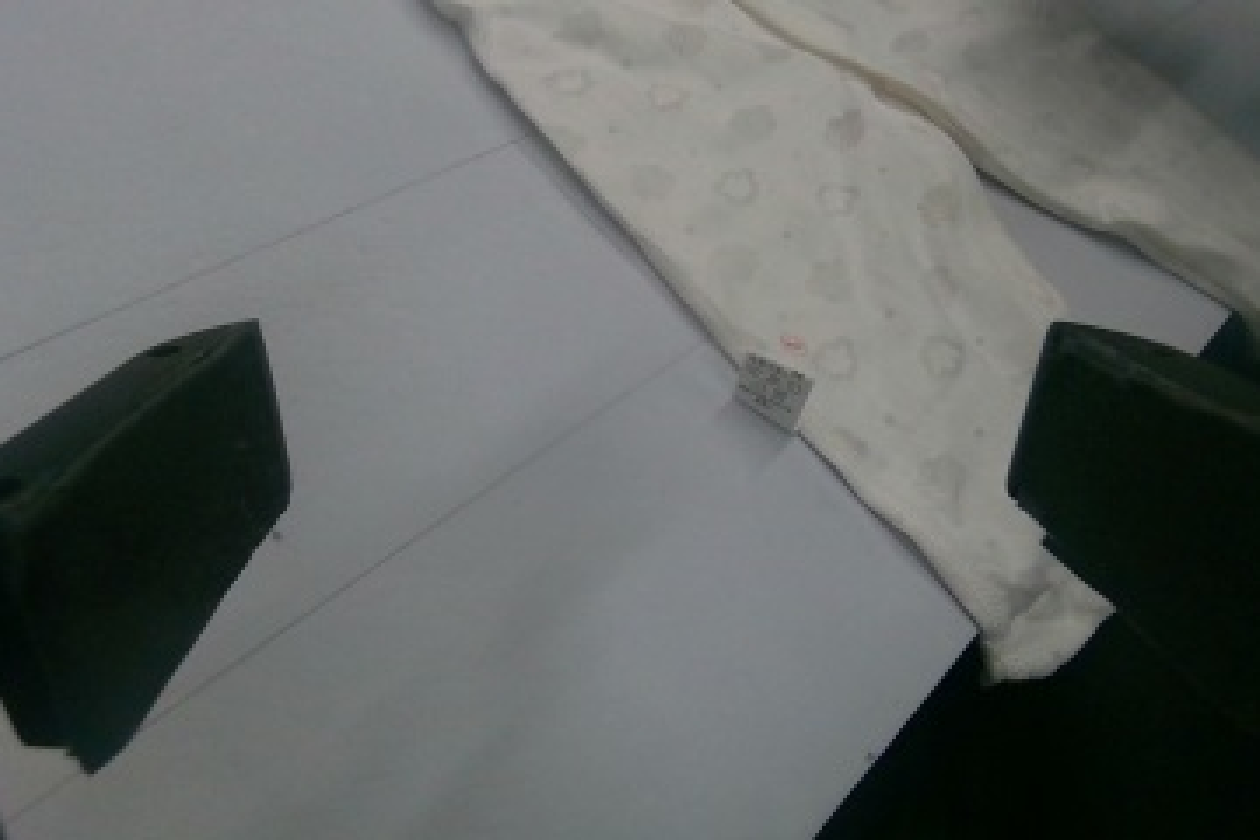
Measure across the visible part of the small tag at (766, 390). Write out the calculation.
True size ≈ 1.9 cm
Edge pixels: (739, 380), (804, 406)
Size in pixels = sqrt((804 - 739)^2 + (406 - 380)^2) = 70 px
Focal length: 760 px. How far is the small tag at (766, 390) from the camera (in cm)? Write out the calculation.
Depth = focal length * true size / size in pixels = 760 * 1.9 / 70 = 20.6 cm
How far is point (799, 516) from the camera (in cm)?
20.3
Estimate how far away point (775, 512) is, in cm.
20.1
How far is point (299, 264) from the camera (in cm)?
20.6
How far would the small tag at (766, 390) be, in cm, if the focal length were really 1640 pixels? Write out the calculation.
Depth = focal length * true size / size in pixels = 1640 * 1.9 / 70 = 44.5 cm
